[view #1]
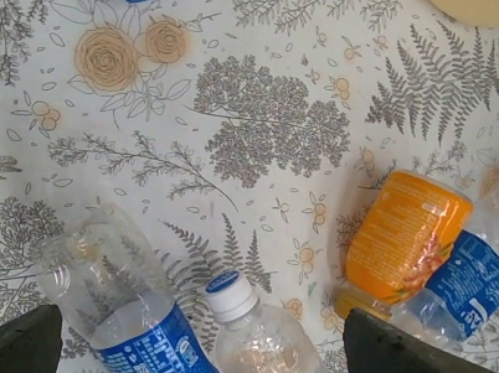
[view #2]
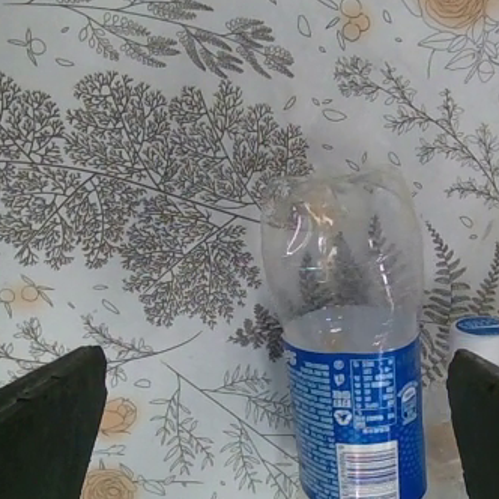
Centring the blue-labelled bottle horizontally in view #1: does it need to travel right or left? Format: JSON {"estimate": "right"}
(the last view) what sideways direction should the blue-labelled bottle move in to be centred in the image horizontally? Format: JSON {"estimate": "left"}
